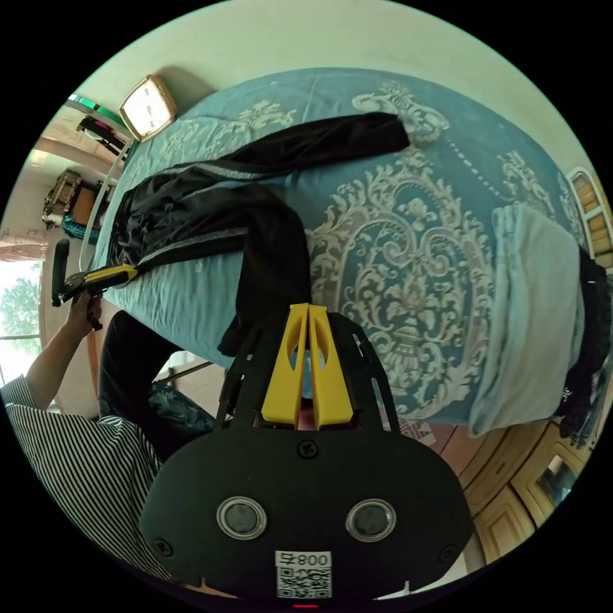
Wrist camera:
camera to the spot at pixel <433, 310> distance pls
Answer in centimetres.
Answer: 24.7cm.
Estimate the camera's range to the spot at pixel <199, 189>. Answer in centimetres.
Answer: 33.4cm.
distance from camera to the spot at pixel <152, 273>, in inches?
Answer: 14.7in.
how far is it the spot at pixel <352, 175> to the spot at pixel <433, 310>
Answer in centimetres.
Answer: 27.5cm.
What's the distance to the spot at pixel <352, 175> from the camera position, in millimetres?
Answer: 268mm.
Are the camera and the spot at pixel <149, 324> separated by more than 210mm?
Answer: Yes.
